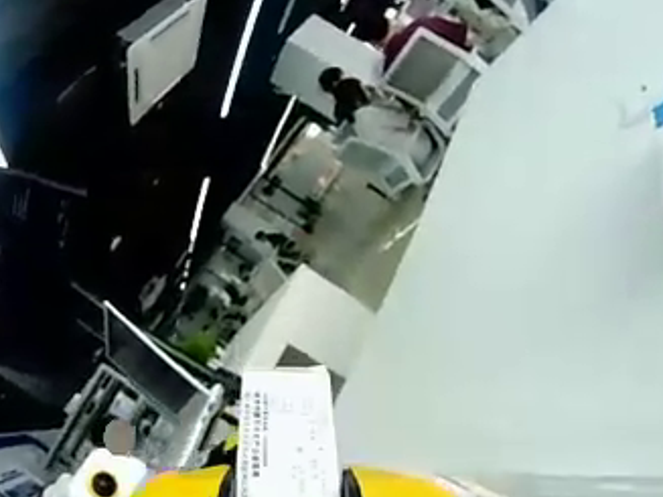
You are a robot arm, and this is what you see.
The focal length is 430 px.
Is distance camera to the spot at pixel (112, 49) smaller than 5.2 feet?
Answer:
No.
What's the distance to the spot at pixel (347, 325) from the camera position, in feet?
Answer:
7.0 feet.
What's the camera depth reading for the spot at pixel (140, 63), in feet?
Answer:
9.3 feet.
